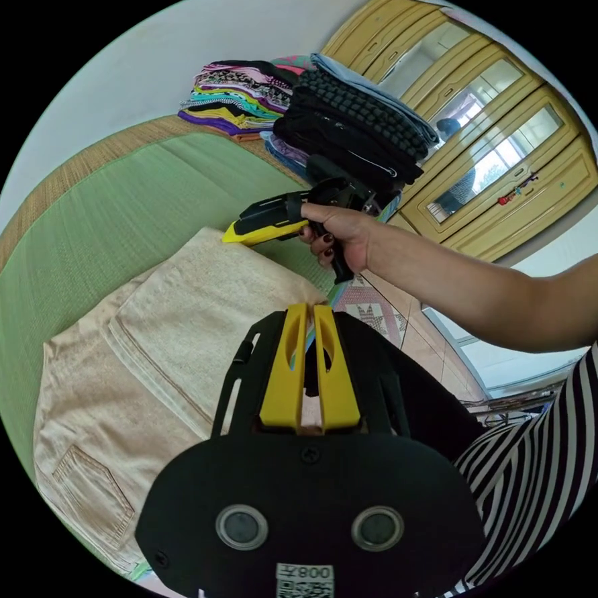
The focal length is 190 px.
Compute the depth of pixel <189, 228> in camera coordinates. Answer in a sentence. The distance between the lens and pixel <189, 228> is 401 mm.
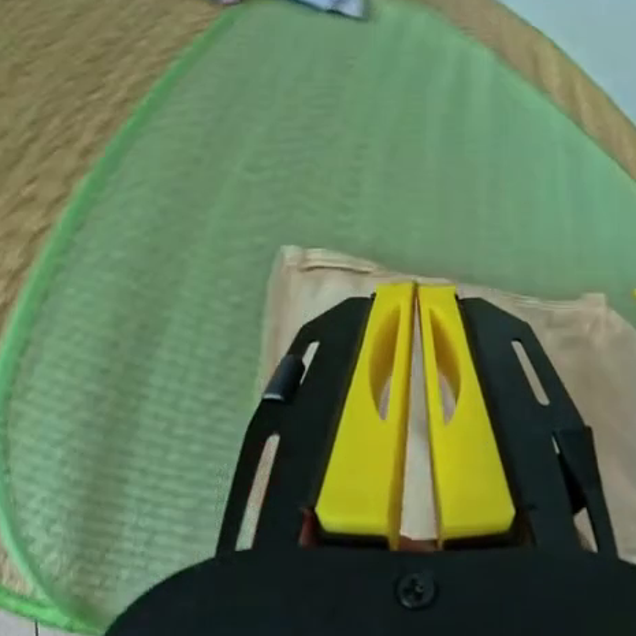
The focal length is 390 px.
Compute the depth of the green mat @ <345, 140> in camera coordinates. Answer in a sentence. The distance between the lens and the green mat @ <345, 140> is 404 mm.
